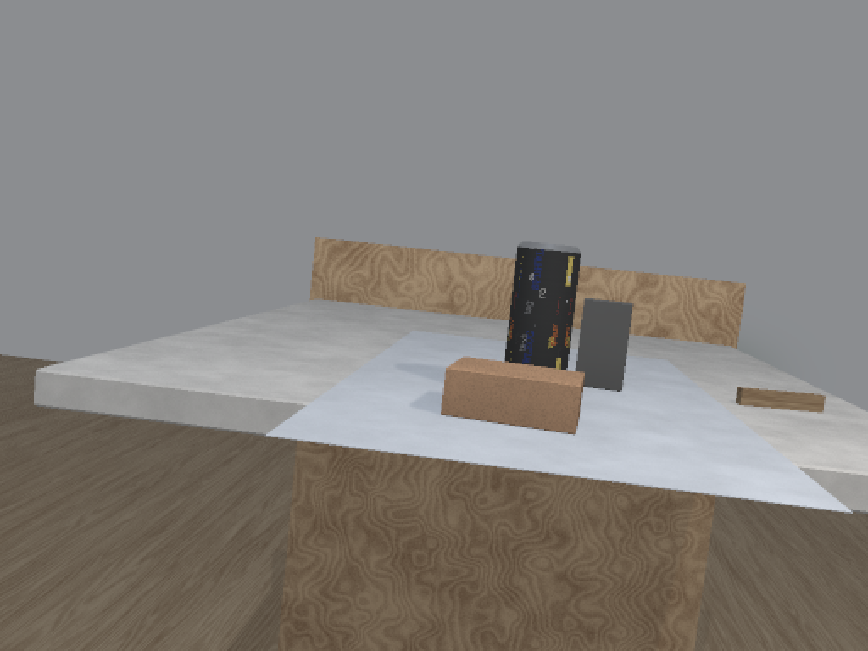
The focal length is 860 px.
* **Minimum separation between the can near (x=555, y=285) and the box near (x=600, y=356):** 10.5 centimetres
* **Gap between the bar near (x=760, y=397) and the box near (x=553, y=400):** 23.4 centimetres
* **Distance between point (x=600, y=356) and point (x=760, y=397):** 15.9 centimetres
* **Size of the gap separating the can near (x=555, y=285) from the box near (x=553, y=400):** 0.7 centimetres
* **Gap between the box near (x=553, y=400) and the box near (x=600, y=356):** 16.1 centimetres
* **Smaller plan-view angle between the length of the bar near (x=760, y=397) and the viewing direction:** 85 degrees
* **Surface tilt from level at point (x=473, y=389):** 90 degrees
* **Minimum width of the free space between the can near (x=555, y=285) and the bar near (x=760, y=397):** 21.4 centimetres
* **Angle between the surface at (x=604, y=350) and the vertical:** 0 degrees
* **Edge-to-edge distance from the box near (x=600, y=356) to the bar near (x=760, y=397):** 11.1 centimetres
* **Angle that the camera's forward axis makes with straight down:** 84 degrees
